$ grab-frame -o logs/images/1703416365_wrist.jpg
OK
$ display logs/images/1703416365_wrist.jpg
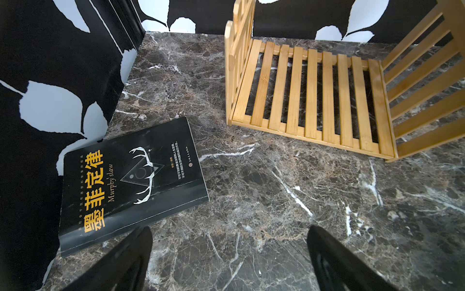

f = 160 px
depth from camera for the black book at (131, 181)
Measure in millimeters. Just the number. 257
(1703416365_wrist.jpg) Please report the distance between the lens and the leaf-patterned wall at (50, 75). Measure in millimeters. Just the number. 254
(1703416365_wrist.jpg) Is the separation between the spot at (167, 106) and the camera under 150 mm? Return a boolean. false
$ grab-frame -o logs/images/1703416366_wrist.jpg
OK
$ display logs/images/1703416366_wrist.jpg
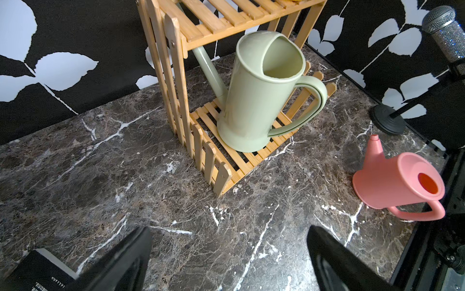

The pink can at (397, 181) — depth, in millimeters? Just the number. 329
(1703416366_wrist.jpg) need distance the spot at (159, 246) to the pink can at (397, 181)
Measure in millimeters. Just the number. 491
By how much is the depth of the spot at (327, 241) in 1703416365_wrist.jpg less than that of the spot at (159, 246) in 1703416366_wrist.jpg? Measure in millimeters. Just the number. 236
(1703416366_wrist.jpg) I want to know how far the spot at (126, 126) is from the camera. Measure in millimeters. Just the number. 416
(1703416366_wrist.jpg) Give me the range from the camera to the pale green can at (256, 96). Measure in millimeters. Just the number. 266
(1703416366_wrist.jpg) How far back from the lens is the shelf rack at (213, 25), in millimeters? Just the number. 182
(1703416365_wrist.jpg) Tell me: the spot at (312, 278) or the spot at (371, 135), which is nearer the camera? spot at (312, 278)
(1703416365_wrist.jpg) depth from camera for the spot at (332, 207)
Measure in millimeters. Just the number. 254
